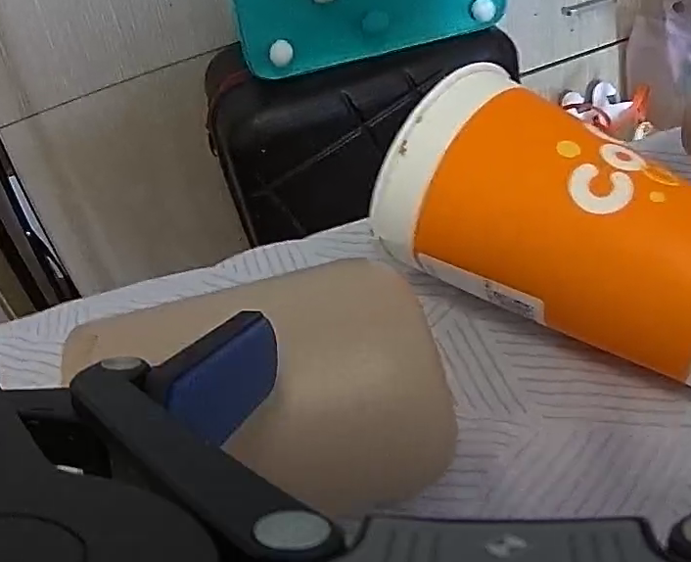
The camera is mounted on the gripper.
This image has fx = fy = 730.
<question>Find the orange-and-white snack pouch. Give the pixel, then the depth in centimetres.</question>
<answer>no orange-and-white snack pouch in this image</answer>
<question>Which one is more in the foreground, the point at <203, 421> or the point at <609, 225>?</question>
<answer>the point at <203, 421></answer>
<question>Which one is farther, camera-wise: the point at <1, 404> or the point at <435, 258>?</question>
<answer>the point at <435, 258></answer>
